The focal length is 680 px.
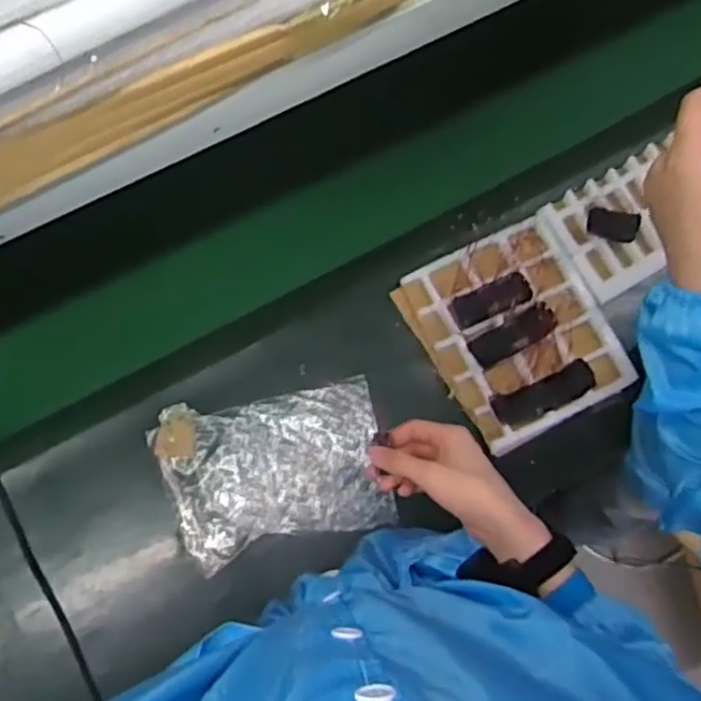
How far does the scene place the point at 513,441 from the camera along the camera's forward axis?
840mm

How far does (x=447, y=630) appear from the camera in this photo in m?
0.43

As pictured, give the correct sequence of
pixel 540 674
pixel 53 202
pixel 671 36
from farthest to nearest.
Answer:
pixel 671 36, pixel 53 202, pixel 540 674

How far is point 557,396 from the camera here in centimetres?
84.4

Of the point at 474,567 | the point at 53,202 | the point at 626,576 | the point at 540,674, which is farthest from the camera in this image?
the point at 626,576

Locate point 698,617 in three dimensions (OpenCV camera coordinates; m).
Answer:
(0.745, 0.572, 1.456)

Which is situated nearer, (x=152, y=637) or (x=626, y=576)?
(x=152, y=637)

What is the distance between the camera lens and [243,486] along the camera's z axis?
862mm

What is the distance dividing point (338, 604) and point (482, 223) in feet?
1.84

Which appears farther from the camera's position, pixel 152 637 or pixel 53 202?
pixel 152 637

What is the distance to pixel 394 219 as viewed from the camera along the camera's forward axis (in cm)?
90.2

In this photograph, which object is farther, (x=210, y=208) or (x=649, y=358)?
(x=210, y=208)

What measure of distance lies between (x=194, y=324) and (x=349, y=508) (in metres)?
0.32

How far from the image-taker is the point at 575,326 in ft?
2.83

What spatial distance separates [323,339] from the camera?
89.6cm

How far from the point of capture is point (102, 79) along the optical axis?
0.40 m

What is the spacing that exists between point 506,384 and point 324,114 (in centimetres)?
40.3

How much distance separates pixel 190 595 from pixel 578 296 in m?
0.62

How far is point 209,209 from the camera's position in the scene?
0.90 meters

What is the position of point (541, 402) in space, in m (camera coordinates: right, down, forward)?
(0.238, 0.065, 0.847)

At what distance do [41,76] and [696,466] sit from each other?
51.6 cm

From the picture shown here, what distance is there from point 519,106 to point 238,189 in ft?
1.27

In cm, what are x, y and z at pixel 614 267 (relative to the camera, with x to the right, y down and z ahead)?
(34.4, -10.9, 88.7)
